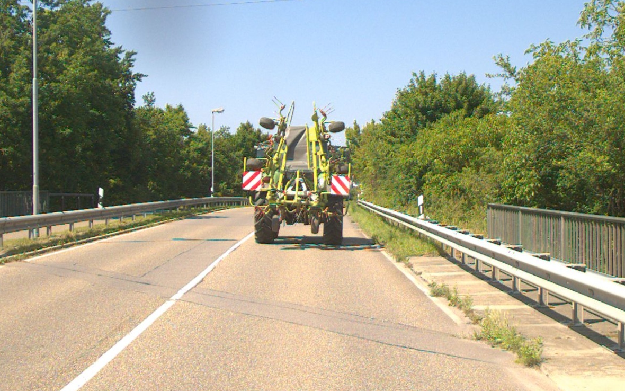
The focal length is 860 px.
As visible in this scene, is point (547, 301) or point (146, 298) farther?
point (146, 298)

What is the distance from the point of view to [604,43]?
63.5 ft

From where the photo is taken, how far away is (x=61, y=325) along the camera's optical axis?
9.14 metres

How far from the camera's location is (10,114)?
31.2 meters

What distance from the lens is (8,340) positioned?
27.3 feet

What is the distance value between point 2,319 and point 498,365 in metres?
5.40

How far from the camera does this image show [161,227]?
98.2 feet

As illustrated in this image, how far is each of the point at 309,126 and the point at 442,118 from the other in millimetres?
15530

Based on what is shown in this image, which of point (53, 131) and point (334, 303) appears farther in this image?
point (53, 131)

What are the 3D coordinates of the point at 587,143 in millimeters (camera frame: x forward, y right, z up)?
(14194, 4576, 831)

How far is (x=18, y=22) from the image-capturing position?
111 feet

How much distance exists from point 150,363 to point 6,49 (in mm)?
28566

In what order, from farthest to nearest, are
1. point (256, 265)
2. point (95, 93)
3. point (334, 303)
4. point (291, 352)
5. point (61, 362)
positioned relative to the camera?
1. point (95, 93)
2. point (256, 265)
3. point (334, 303)
4. point (291, 352)
5. point (61, 362)

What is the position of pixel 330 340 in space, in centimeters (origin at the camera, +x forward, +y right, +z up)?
(838, 18, -135)

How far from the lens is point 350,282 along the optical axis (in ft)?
45.0

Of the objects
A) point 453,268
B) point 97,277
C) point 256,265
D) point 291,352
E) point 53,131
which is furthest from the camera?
point 53,131

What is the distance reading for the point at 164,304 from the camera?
427 inches

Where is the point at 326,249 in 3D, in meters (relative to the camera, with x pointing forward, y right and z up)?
(20.63, 0.32, -1.24)

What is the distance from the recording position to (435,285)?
12.7m

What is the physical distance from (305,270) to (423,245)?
4459 millimetres

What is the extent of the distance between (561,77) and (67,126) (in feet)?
81.4

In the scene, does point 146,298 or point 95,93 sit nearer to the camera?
point 146,298

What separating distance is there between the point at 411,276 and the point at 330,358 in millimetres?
7173
